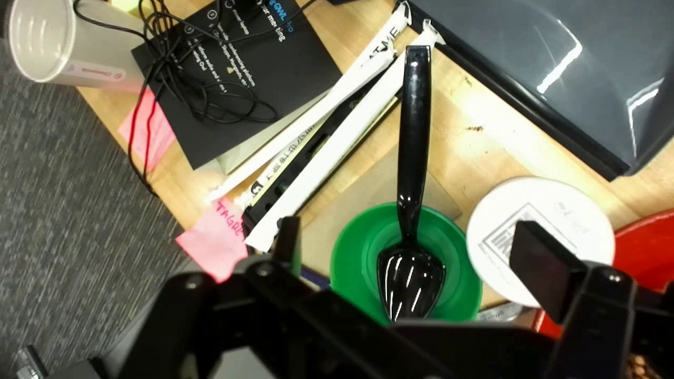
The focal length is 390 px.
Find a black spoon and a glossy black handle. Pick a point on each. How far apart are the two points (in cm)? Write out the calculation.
Black spoon: at (410, 270), depth ~ 31.2 cm
Glossy black handle: at (415, 112), depth ~ 26.3 cm
Gap across the image ~ 11.8 cm
Depth gap = 31.2 - 26.3 = 4.9 cm
Distance = sqrt(gap across the image**2 + depth gap**2) = sqrt(11.8**2 + 4.9**2) = 12.8 cm
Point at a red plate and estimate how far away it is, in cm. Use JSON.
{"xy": [644, 240], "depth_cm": 27.0}
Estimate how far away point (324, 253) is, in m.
0.39
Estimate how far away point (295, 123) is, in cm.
36.0
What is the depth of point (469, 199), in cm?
33.4
